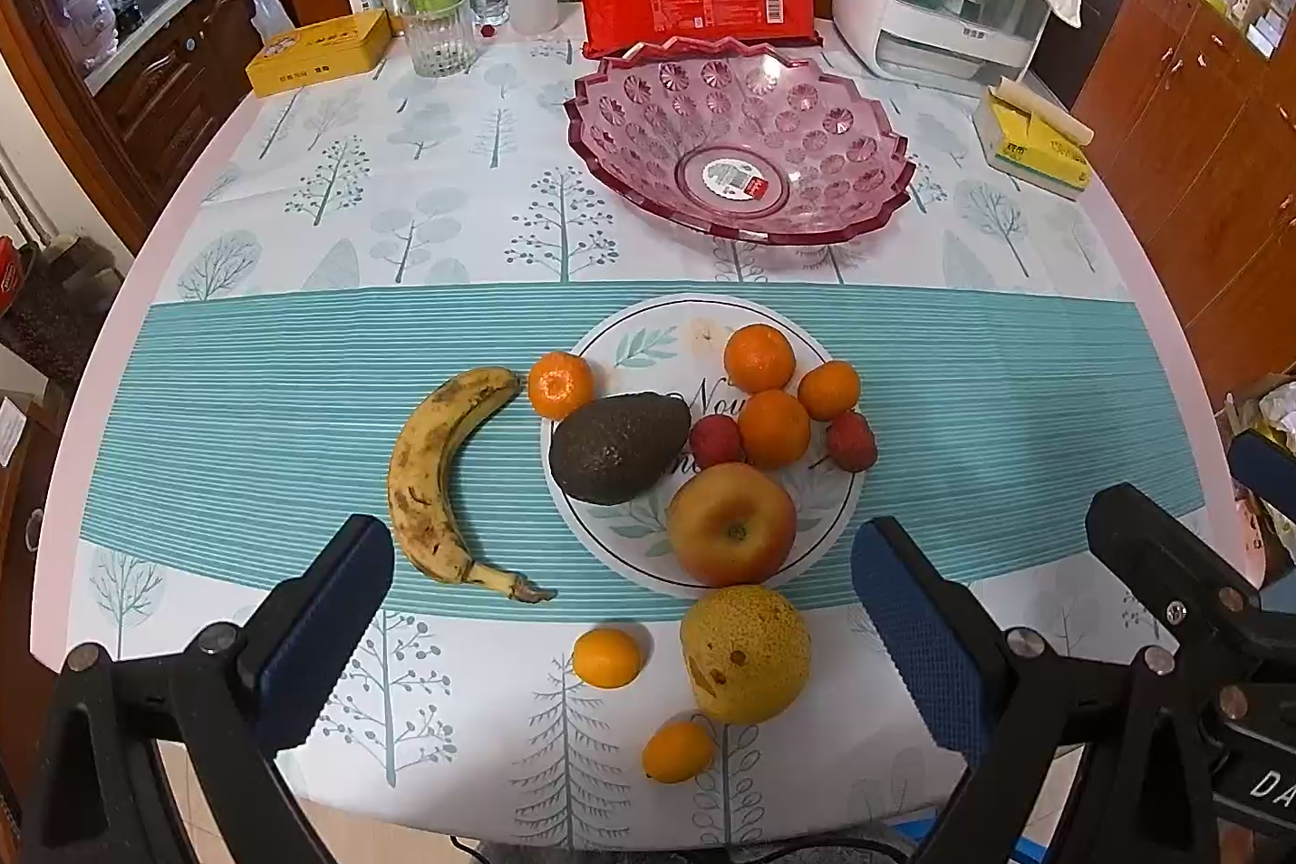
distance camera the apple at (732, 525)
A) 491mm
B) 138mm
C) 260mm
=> C)
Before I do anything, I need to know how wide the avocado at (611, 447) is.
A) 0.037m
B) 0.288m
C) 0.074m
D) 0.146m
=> C)
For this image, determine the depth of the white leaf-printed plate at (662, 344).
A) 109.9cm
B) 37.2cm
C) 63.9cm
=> B)
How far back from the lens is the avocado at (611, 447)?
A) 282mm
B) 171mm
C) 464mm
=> A)
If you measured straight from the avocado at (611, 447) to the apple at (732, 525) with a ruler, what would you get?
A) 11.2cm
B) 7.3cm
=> B)
